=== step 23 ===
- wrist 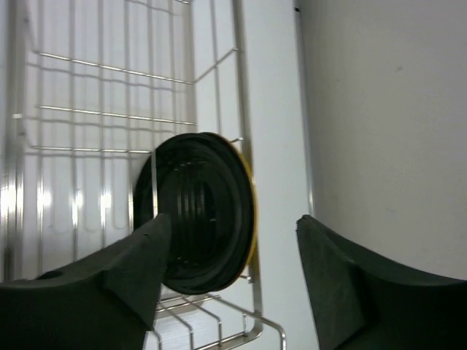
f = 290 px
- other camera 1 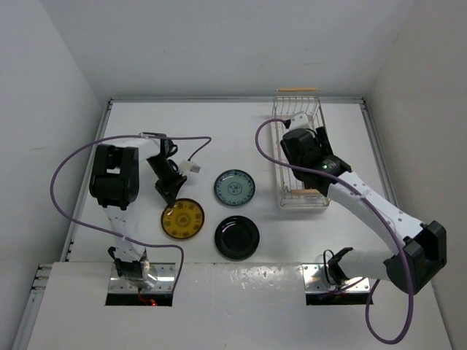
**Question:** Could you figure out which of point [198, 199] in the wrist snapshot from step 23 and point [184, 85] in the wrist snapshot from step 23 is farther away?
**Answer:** Point [184, 85] in the wrist snapshot from step 23 sits farther back.

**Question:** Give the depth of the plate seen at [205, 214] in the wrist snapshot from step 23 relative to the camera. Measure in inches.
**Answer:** The depth is 11.1 in.

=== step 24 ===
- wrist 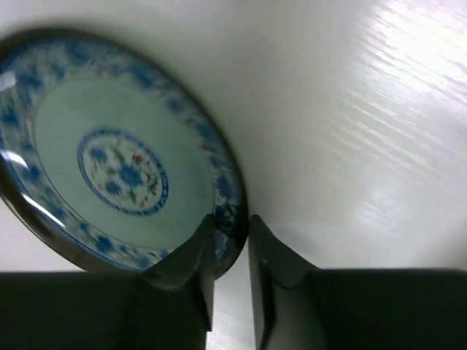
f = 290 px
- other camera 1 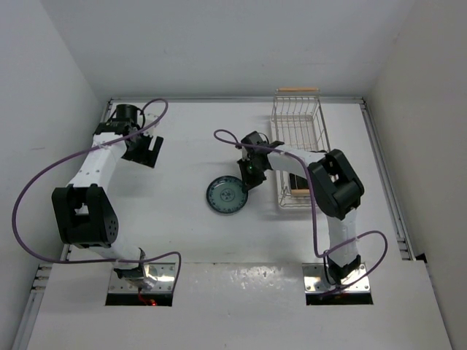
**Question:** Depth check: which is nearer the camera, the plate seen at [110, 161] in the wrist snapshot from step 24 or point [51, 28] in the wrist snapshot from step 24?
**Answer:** Point [51, 28] in the wrist snapshot from step 24 sits closer.

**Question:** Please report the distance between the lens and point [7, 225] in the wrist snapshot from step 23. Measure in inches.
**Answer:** The camera is 10.5 in from point [7, 225] in the wrist snapshot from step 23.

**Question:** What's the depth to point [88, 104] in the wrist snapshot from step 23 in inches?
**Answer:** Roughly 12.4 in from the viewpoint.

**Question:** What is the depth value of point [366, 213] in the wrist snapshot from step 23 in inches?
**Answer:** Approximately 19.0 in.

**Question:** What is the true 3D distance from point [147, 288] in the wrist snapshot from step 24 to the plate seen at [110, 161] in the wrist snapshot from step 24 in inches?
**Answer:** Just about 4.2 in.

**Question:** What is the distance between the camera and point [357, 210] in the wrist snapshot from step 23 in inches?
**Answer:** I'd estimate 19.6 in.

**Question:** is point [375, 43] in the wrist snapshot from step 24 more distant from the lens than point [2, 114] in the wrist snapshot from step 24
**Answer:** no

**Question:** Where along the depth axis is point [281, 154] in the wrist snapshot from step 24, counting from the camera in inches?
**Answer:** Close to 4.8 in.

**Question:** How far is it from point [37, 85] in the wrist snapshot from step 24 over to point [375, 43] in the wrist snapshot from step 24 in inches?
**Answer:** Estimated: 5.2 in.

